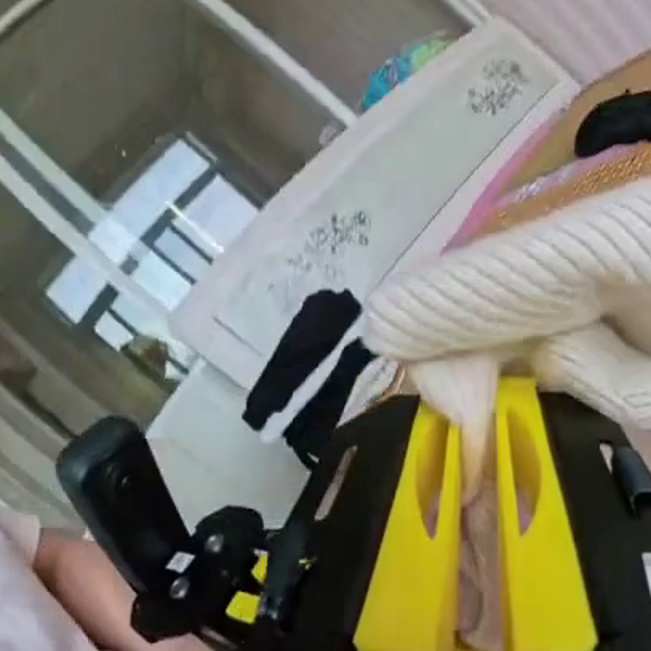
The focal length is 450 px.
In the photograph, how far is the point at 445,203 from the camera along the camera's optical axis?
5.511 feet

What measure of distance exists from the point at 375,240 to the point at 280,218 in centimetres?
34.3

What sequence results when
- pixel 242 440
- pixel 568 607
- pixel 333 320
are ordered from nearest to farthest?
1. pixel 568 607
2. pixel 333 320
3. pixel 242 440

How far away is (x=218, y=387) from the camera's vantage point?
1.580m

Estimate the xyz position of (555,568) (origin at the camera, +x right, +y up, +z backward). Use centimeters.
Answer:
(3.4, -3.8, -5.7)

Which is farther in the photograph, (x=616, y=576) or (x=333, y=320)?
(x=333, y=320)

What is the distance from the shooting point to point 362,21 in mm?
2135

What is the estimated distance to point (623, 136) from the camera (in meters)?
0.943

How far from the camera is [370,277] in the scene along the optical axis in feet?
5.245

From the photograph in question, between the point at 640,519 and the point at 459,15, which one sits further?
the point at 459,15

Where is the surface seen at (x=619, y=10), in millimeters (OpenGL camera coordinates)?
(1150, 1469, -1438)

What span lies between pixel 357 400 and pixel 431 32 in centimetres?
209.7

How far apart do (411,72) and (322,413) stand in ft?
5.505

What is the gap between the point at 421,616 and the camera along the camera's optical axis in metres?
0.057

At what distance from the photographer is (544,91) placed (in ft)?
6.004

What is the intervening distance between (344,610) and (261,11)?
262.2cm

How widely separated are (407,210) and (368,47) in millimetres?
1133

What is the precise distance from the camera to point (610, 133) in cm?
100.8

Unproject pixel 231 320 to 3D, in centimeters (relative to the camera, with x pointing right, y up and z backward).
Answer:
(-31.6, 1.9, -152.4)

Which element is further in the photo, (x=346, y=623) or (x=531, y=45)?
(x=531, y=45)

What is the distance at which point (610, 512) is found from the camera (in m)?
0.062

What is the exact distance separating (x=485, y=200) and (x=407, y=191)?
1.013 feet

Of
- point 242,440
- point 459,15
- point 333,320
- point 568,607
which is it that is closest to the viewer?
point 568,607
